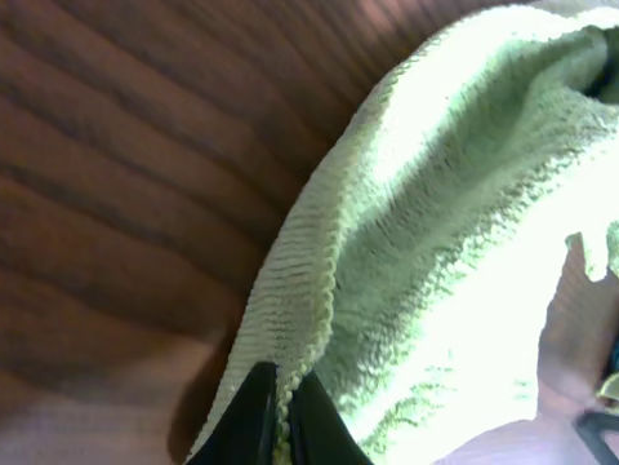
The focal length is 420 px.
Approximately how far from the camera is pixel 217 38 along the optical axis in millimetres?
88

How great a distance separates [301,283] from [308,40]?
0.06m

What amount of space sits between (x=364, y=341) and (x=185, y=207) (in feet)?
0.20

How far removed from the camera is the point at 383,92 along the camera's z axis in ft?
0.39

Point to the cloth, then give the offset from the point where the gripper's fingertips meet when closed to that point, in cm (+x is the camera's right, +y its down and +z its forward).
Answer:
[444, 233], offset (4.9, -3.4, 3.6)

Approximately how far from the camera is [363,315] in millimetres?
121

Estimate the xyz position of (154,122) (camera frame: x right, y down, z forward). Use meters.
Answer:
(-0.032, -0.023, 0.083)

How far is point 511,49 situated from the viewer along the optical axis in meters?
0.14

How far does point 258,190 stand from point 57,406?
66 mm

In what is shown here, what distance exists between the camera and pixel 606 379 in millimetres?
452

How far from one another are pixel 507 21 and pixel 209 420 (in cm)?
14.8

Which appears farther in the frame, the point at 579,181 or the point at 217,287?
the point at 579,181

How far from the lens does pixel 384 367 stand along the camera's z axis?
12.1 centimetres

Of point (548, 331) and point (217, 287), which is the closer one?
point (217, 287)

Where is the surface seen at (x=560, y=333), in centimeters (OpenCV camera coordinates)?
(18.7, 7.6, 32.6)

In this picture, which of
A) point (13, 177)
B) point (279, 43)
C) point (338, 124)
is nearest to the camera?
point (13, 177)

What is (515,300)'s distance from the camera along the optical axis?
23.2 centimetres

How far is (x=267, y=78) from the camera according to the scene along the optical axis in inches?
3.89
